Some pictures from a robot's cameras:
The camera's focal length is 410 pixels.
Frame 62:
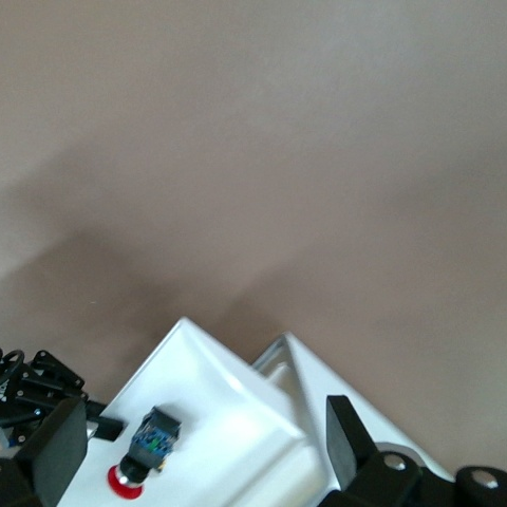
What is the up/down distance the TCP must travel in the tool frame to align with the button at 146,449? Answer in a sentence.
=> Offset is 155 millimetres down.
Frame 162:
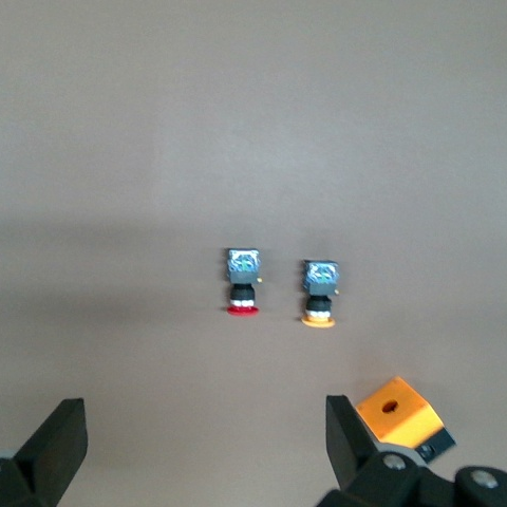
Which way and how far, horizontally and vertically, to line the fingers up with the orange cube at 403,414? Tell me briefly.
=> 211 millimetres right and 160 millimetres down.
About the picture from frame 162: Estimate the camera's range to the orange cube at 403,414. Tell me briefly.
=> 471 millimetres.
